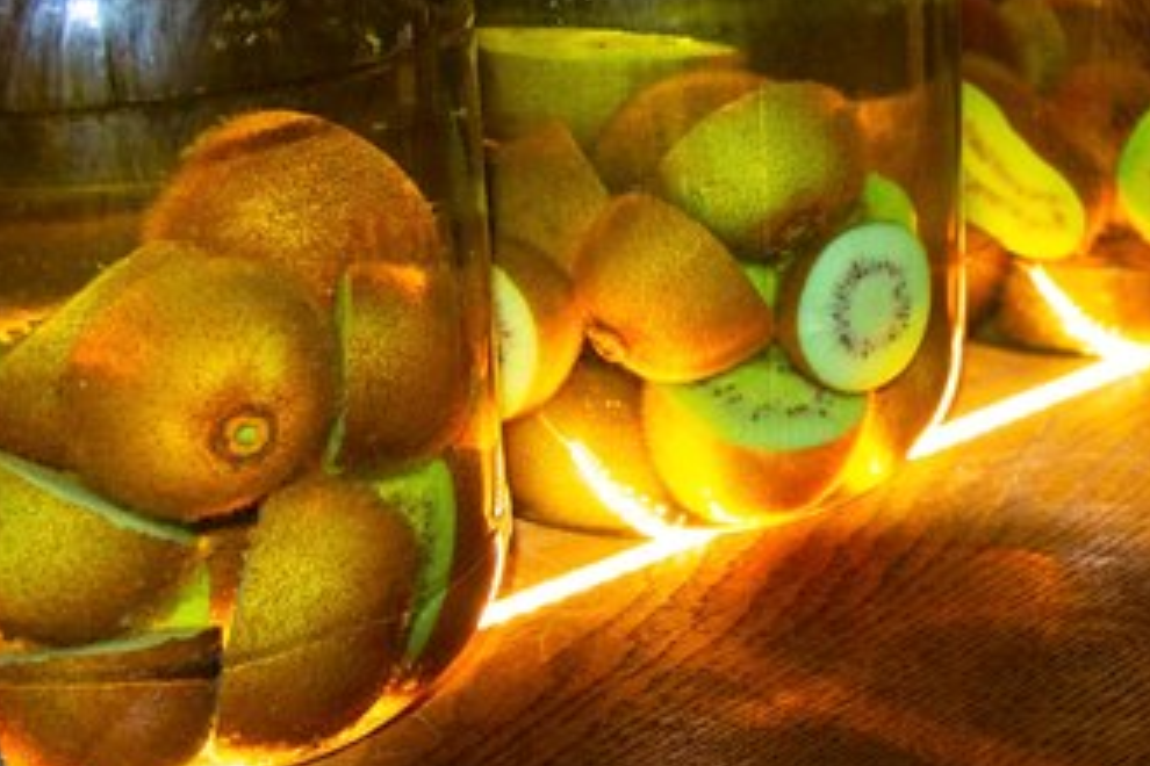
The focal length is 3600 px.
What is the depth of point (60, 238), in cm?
76.8
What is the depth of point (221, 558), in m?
0.772
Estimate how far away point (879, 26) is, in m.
0.904
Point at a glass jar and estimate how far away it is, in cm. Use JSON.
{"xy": [698, 40], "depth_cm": 86.8}
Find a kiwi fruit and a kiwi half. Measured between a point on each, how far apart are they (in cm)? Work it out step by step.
Kiwi fruit: at (294, 200), depth: about 78.2 cm
Kiwi half: at (43, 548), depth: about 75.5 cm
Gap across the image: about 8.7 cm
Depth gap = 78.2 - 75.5 = 2.7 cm
Total distance = sqrt(gap across the image^2 + depth gap^2) = sqrt(8.7^2 + 2.7^2) = 9.1 cm
